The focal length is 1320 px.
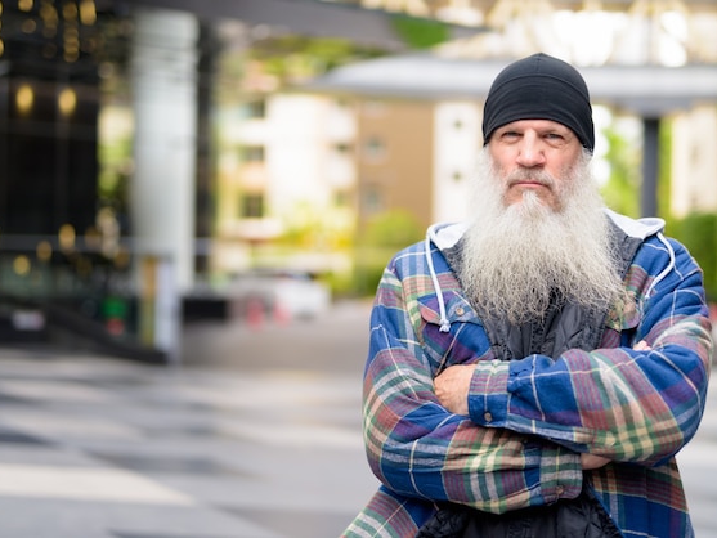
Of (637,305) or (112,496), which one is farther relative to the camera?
(112,496)

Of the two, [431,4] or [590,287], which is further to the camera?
[431,4]

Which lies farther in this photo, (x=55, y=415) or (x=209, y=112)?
(x=209, y=112)

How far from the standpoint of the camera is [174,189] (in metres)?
32.3

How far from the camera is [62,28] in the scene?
20248 mm

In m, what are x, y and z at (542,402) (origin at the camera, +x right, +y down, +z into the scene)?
(0.31, 0.22, 2.21)

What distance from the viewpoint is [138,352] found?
20.3m

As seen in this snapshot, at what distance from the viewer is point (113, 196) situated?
29.5 meters

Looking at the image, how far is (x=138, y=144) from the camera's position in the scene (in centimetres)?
3052

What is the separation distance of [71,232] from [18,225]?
1234 mm

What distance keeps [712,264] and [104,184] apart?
56.7 feet

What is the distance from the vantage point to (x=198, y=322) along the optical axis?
33.9 meters

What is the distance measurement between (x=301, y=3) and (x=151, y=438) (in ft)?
28.8

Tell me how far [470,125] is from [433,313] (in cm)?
3980

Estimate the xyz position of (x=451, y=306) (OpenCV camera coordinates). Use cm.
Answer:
(17, 7, 238)

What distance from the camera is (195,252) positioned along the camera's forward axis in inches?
1367

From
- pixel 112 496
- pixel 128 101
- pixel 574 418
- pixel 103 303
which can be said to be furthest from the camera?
pixel 128 101

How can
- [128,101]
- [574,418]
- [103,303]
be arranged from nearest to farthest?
1. [574,418]
2. [103,303]
3. [128,101]

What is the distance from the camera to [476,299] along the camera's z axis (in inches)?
94.6

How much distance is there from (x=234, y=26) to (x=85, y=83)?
8.53 m

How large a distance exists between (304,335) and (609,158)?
144 ft

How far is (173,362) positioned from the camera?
786 inches

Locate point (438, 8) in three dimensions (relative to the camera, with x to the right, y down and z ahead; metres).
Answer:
(1.81, -5.90, 29.94)
